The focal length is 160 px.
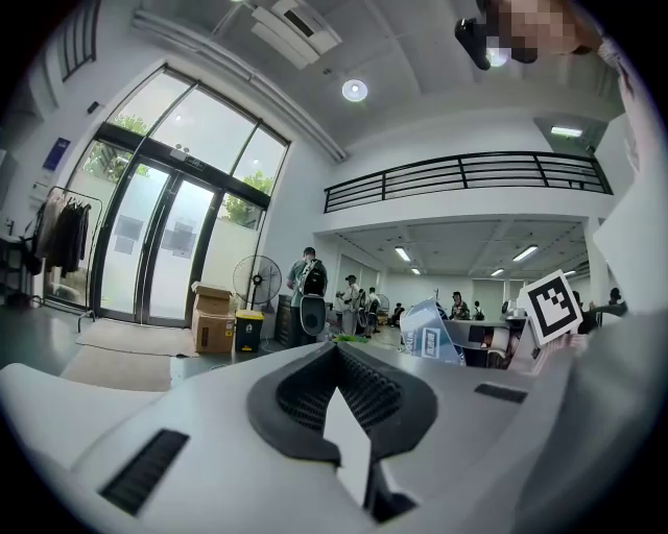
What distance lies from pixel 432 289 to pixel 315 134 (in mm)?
6353

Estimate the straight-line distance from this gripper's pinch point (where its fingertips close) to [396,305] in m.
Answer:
6.41

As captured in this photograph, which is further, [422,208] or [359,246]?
[359,246]

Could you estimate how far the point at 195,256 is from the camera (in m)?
1.99

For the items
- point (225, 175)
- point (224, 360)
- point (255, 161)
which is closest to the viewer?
point (224, 360)

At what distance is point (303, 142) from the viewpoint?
3259 millimetres

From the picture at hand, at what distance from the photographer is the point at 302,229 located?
3.35 metres

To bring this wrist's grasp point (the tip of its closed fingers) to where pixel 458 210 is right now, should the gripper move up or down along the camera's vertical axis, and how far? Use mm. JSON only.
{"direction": "up", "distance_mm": 886}

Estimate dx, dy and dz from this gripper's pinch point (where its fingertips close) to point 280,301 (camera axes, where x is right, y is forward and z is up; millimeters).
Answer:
(-938, 2509, -556)

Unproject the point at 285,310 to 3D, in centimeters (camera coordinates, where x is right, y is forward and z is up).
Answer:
(-80.0, 249.3, -71.9)

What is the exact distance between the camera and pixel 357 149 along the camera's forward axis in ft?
11.86

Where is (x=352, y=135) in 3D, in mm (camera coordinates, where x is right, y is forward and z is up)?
(471, 3346, 3400)

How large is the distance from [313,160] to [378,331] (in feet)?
17.79

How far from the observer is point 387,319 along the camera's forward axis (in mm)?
5834

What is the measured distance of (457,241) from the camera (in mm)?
3067

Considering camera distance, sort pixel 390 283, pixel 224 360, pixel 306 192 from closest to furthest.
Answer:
pixel 224 360
pixel 306 192
pixel 390 283

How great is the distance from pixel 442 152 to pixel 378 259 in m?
4.15

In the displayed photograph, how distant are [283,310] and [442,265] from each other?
5.19m

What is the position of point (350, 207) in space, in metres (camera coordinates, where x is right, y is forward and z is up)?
(0.351, 3.271, 1.297)

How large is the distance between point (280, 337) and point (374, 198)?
3.16m

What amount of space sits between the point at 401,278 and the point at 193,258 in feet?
20.80

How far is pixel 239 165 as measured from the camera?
7.972 feet

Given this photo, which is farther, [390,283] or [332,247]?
[390,283]

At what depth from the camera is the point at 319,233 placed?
3544 millimetres

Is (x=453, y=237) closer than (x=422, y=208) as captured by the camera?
No

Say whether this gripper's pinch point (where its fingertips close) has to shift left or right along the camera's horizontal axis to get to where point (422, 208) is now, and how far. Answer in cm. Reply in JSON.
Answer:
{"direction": "right", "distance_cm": 138.8}

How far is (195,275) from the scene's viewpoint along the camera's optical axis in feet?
6.51
